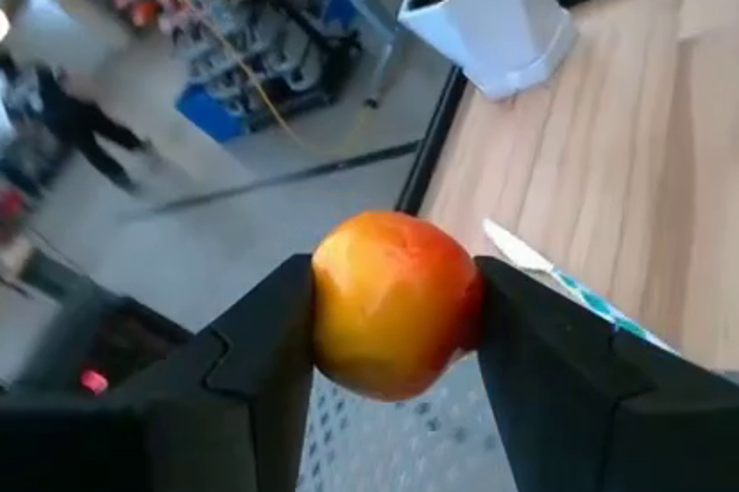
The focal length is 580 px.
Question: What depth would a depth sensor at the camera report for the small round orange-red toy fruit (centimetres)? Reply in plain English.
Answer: It's roughly 8.6 centimetres from the lens.

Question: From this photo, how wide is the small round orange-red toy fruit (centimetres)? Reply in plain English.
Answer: Looks like 2.6 centimetres.

